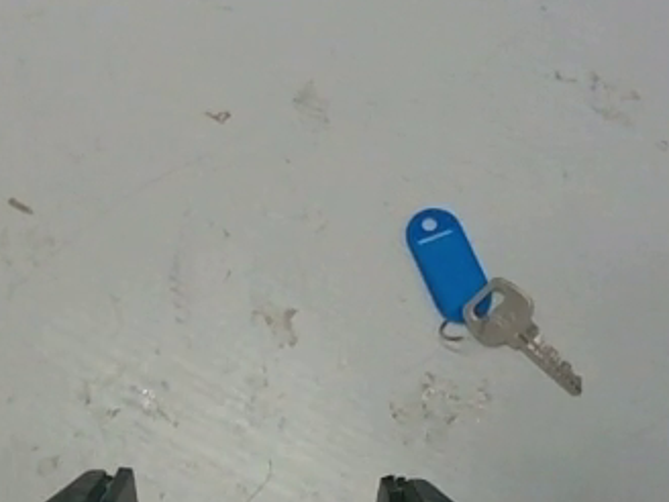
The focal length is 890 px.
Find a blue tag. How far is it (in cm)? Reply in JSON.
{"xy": [439, 247], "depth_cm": 34.4}
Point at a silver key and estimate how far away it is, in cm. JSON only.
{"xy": [506, 329], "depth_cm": 33.3}
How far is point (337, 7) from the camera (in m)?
0.377
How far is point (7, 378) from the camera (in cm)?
35.7
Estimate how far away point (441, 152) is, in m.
0.356
